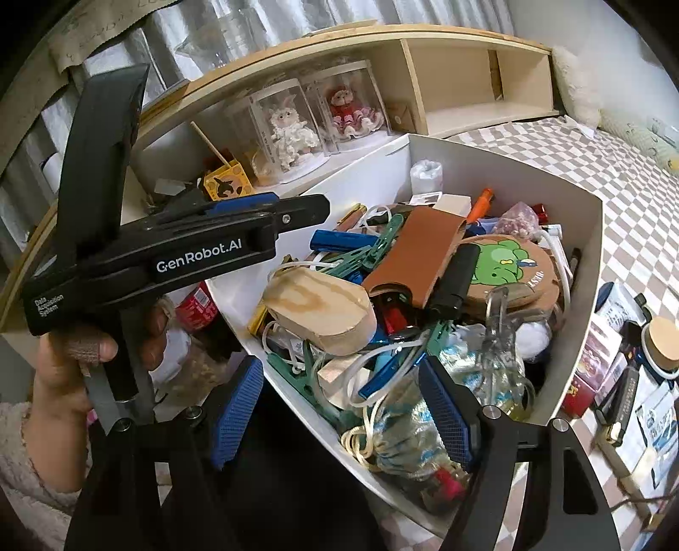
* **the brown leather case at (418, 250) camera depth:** 18.9 centimeters
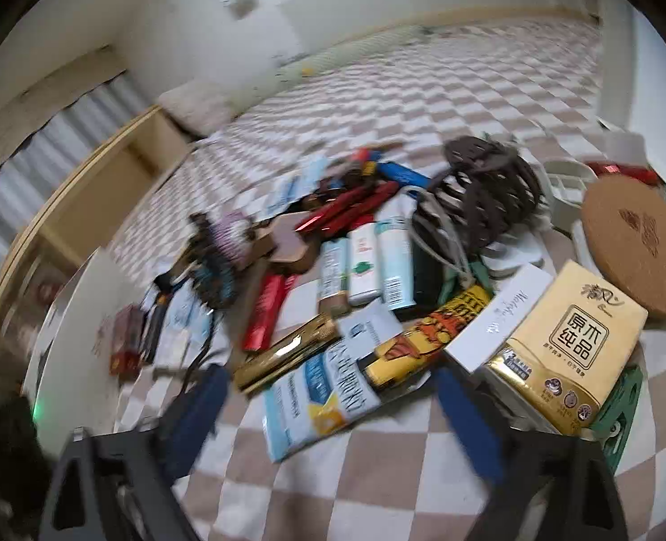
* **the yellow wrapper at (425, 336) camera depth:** 11.9 centimeters
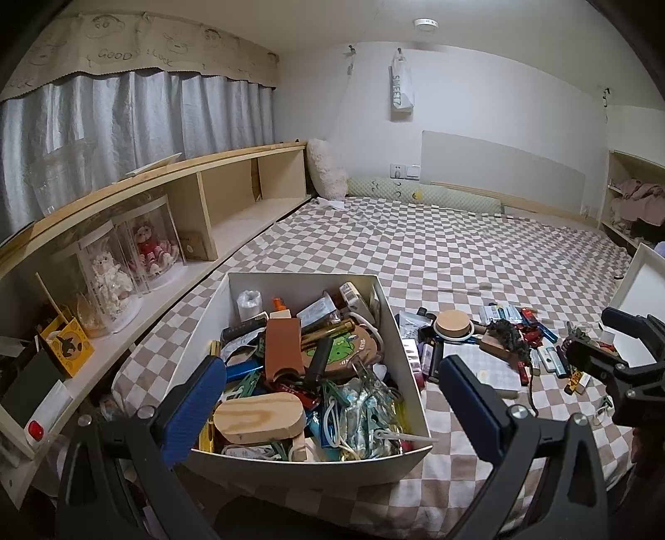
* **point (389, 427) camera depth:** 21.5 centimeters
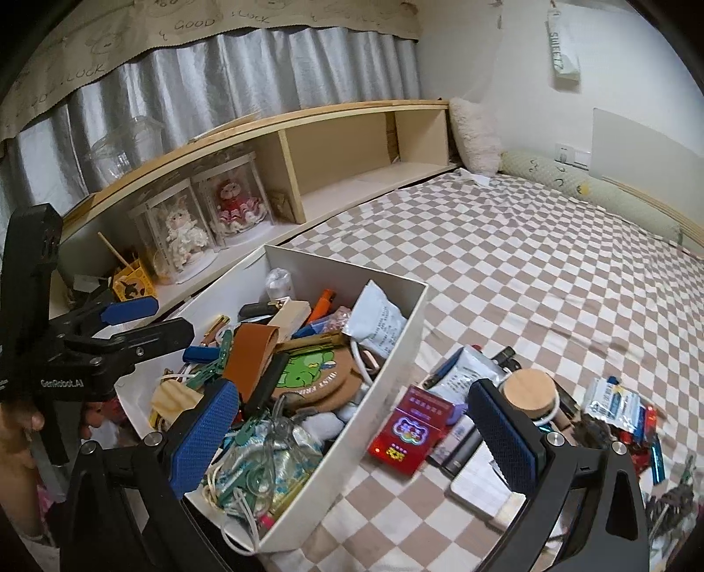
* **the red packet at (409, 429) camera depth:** 25.6 centimeters
